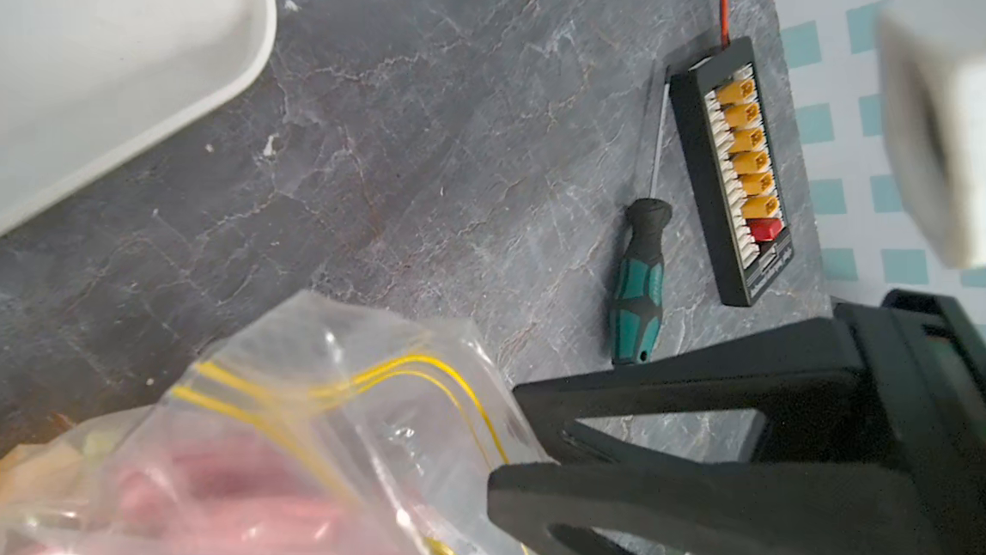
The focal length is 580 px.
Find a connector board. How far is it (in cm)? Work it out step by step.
Pixel: (725, 133)
Edge pixels: (707, 56), (759, 295)
Apparent span = sqrt((759 - 707)^2 + (295 - 56)^2) = 245 px
Actual span: about 14.1 cm
Depth = focal length * actual span / apparent span = 580 * 14.1 / 245 = 33.4 cm
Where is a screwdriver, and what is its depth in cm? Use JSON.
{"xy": [639, 290], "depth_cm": 29.2}
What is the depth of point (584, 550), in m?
0.13
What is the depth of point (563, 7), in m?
0.28
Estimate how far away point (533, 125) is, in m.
0.27
